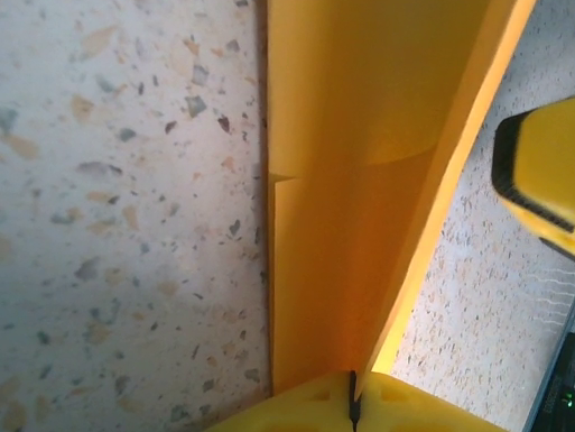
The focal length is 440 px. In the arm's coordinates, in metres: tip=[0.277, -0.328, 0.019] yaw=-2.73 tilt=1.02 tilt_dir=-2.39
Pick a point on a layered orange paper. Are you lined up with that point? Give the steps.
Layered orange paper: at (388, 57)
Where the gripper would land if lowered straight down: (322, 384)
Error right in the picture ≈ 0.005 m
Error up in the picture ≈ 0.069 m
Picture right, in the arm's axes = (cos(yaw), sin(yaw)) = (cos(-2.73), sin(-2.73)) = (-0.916, -0.400)
Picture up, in the arm's axes = (-sin(yaw), cos(yaw)) = (0.400, -0.916)
Move = error right · picture right + error up · picture up = 0.005 · (-0.916, -0.400) + 0.069 · (0.400, -0.916) = (0.023, -0.065) m
New position = tip + move = (0.277, -0.328) + (0.023, -0.065) = (0.300, -0.393) m
Length of the move = √(0.023² + (-0.065)²) = 0.069 m
Lined up (within 0.02 m)? 0.069 ≥ 0.02, so no
